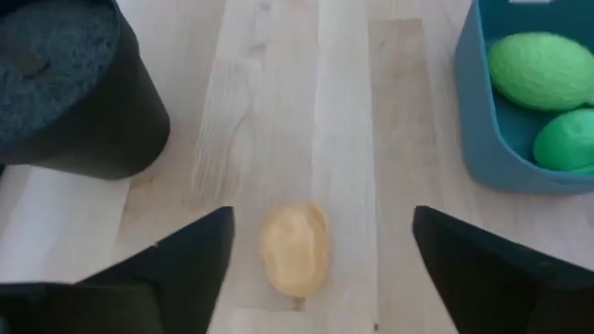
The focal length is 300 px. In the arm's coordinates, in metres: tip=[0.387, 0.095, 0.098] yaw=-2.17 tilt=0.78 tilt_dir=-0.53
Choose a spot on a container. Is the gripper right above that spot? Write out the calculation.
Container: at (489, 145)
Where the gripper would land: (325, 254)
Error right in the picture ~ 0.101 m
Error up in the picture ~ 0.059 m
Picture right, in the arm's axes = (cos(yaw), sin(yaw)) = (cos(-2.17), sin(-2.17)) = (-0.564, -0.826)
Picture up, in the arm's axes = (-sin(yaw), cos(yaw)) = (0.826, -0.564)
Move = error right * picture right + error up * picture up = 0.101 * (-0.564, -0.826) + 0.059 * (0.826, -0.564) = (-0.008, -0.117) m
Target = tip + move = (0.387, 0.095) + (-0.008, -0.117) = (0.379, -0.022) m
Distance to move = sqrt((-0.008)**2 + (-0.117)**2) = 0.117 m
Lined up (within 0.02 m)? 0.117 >= 0.02, so no
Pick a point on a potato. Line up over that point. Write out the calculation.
Potato: at (293, 233)
Where the gripper would land: (325, 254)
Error right in the picture ~ -0.018 m
Error up in the picture ~ 0.011 m
Picture right, in the arm's axes = (cos(yaw), sin(yaw)) = (cos(-2.17), sin(-2.17)) = (-0.564, -0.826)
Picture up, in the arm's axes = (-sin(yaw), cos(yaw)) = (0.826, -0.564)
Move = error right * picture right + error up * picture up = -0.018 * (-0.564, -0.826) + 0.011 * (0.826, -0.564) = (0.019, 0.009) m
Target = tip + move = (0.387, 0.095) + (0.019, 0.009) = (0.406, 0.104) m
Distance to move = sqrt(0.019**2 + 0.009**2) = 0.021 m
Lined up before the move (within 0.02 m)? 0.021 >= 0.02, so no
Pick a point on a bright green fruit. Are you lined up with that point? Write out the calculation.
Bright green fruit: at (541, 64)
Where the gripper would land: (325, 254)
Error right in the picture ~ 0.146 m
Error up in the picture ~ 0.114 m
Picture right, in the arm's axes = (cos(yaw), sin(yaw)) = (cos(-2.17), sin(-2.17)) = (-0.564, -0.826)
Picture up, in the arm's axes = (-sin(yaw), cos(yaw)) = (0.826, -0.564)
Move = error right * picture right + error up * picture up = 0.146 * (-0.564, -0.826) + 0.114 * (0.826, -0.564) = (0.012, -0.185) m
Target = tip + move = (0.387, 0.095) + (0.012, -0.185) = (0.399, -0.090) m
Distance to move = sqrt(0.012**2 + (-0.185)**2) = 0.185 m
Lined up (within 0.02 m)? 0.185 >= 0.02, so no
